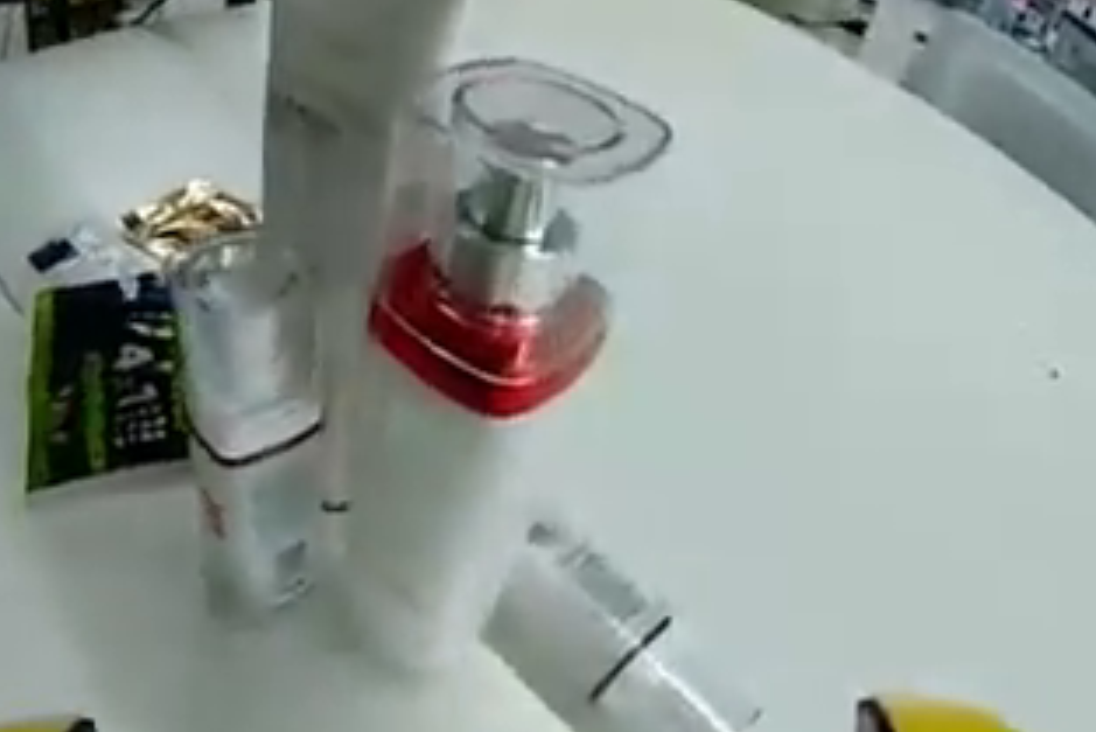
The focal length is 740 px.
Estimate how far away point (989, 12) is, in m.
2.275
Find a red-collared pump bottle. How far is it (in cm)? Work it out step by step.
Pixel: (491, 306)
Edge pixels: (368, 331), (565, 393)
Apparent size = sqrt((565 - 368)^2 + (393 - 331)^2) = 207 px
Physical size ≈ 3.7 cm
Distance = focal length * physical size / apparent size = 740 * 3.7 / 207 = 13.2 cm
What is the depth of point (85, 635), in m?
0.193
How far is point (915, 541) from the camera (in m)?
0.279
